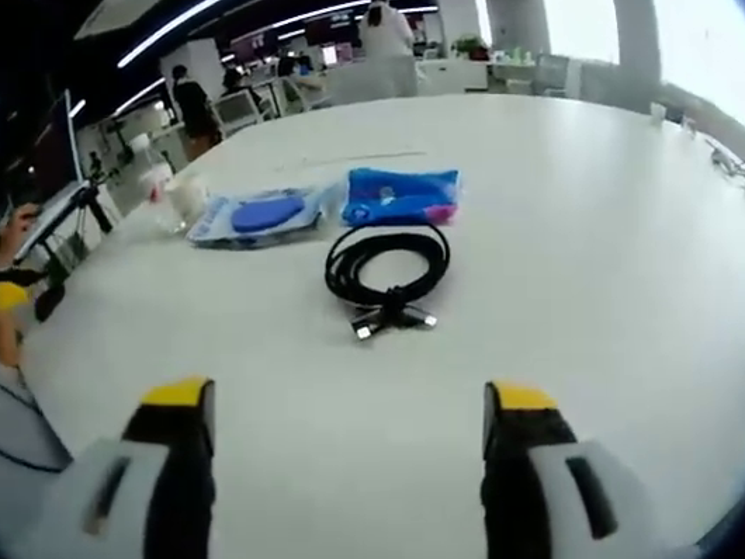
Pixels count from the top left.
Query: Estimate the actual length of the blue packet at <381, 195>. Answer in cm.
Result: 12.8
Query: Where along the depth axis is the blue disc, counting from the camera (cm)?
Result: 37.6
